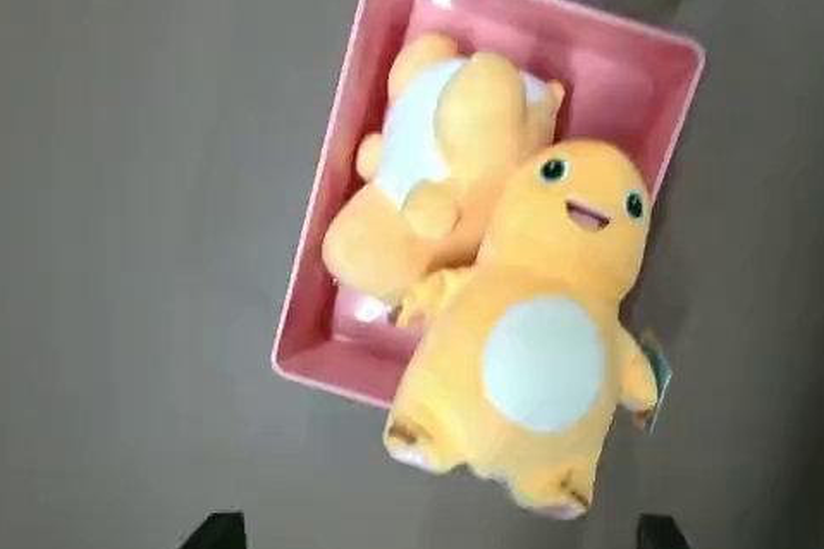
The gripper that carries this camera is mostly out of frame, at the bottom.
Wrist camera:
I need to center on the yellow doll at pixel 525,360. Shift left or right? right
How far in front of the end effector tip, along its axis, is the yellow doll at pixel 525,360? approx. 24.7 cm
